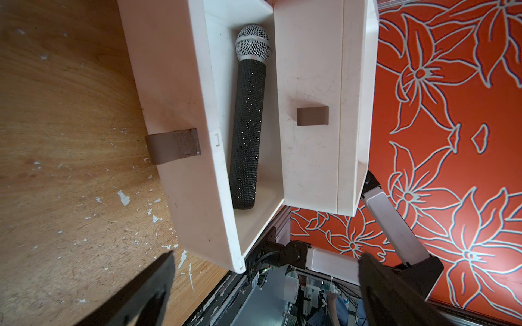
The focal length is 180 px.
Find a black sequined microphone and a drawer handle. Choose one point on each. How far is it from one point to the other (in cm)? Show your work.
Black sequined microphone: pixel (252, 46), depth ≈ 23.3 cm
Drawer handle: pixel (310, 116), depth ≈ 22.0 cm
Difference across the image ≈ 11.1 cm
Depth difference = 23.3 - 22.0 = 1.3 cm
Straight-line distance = √(difference across the image² + depth difference²) = √(11.1² + 1.3²) = 11.2 cm
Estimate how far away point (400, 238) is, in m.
0.480
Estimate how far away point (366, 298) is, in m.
0.083
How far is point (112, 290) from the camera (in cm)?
21.3
